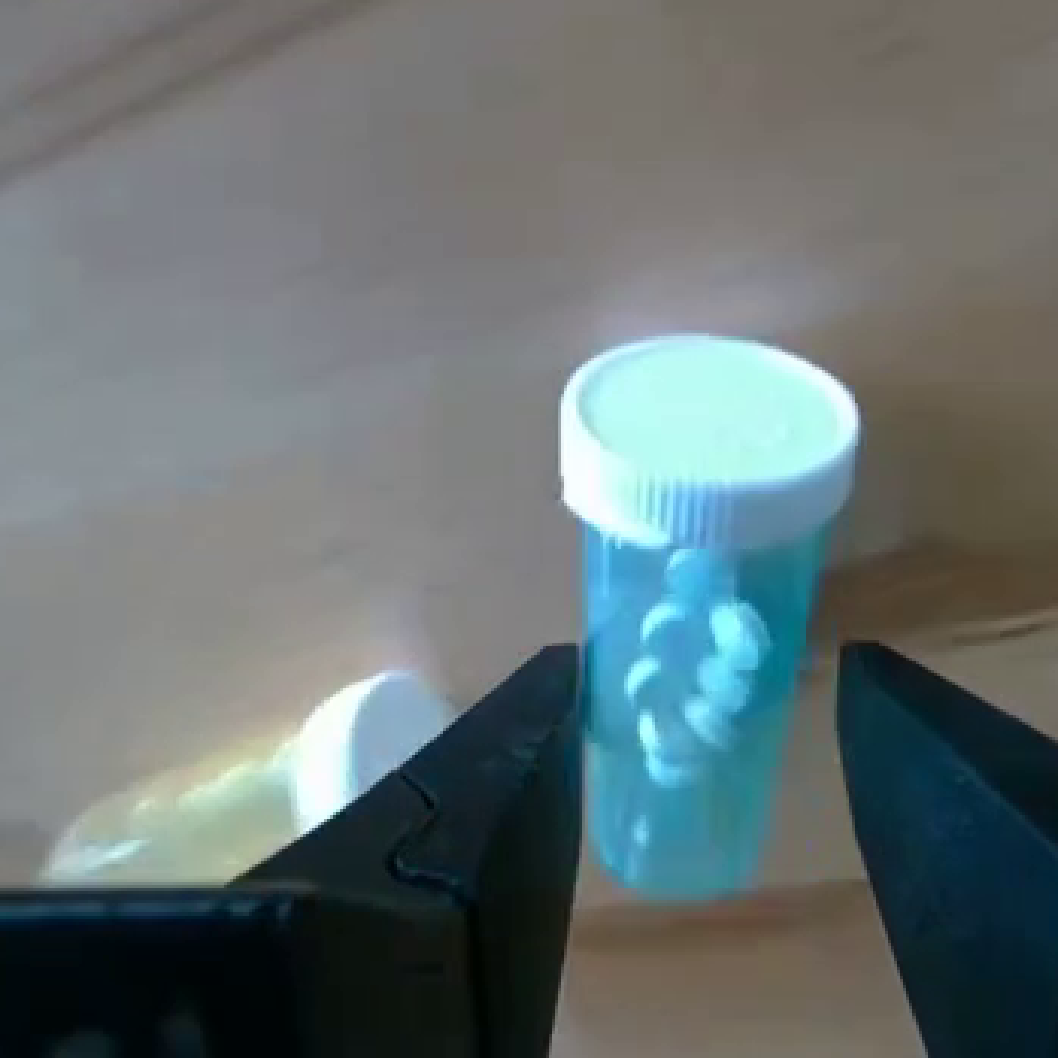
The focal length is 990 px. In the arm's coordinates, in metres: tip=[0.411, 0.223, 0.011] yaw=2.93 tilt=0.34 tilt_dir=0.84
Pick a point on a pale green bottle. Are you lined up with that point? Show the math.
Pale green bottle: at (689, 683)
Spot straight below the gripper: (728, 682)
Gap right in the picture ≈ -0.004 m
Gap up in the picture ≈ 0.008 m
Picture right, in the arm's axes = (cos(yaw), sin(yaw)) = (cos(2.93), sin(2.93)) = (-0.978, 0.210)
Picture up, in the arm's axes = (-sin(yaw), cos(yaw)) = (-0.210, -0.978)
Move = gap right * picture right + gap up * picture up = -0.004 * (-0.978, 0.210) + 0.008 * (-0.210, -0.978) = (0.002, -0.009) m
Goal = tip + move = (0.411, 0.223) + (0.002, -0.009) = (0.413, 0.214) m
Length of the move = sqrt(0.002^2 + (-0.009)^2) = 0.009 m
Lined up (within 0.02 m)? 0.009 < 0.02, so yes
